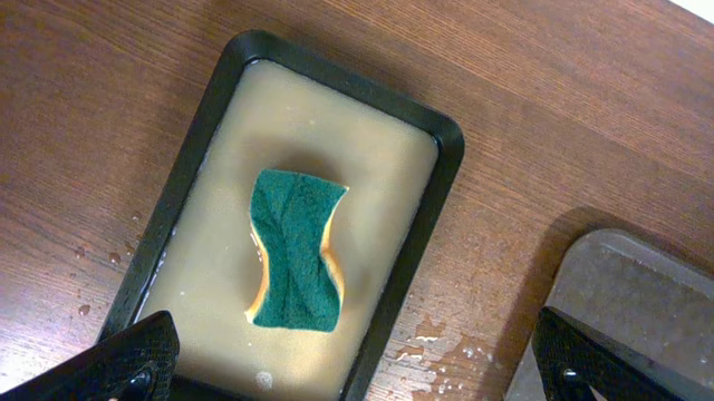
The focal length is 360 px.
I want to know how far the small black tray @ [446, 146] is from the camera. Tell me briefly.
Seen from the camera, the small black tray @ [446, 146] lies at a depth of 29.4 centimetres.
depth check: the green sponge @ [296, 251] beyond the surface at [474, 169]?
no
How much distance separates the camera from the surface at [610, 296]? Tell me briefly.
In camera coordinates, the surface at [610, 296] has a depth of 33.7 centimetres.
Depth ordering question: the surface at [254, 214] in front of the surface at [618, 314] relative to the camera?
yes
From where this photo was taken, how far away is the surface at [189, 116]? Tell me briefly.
The distance between the lens and the surface at [189, 116] is 28.9 centimetres.
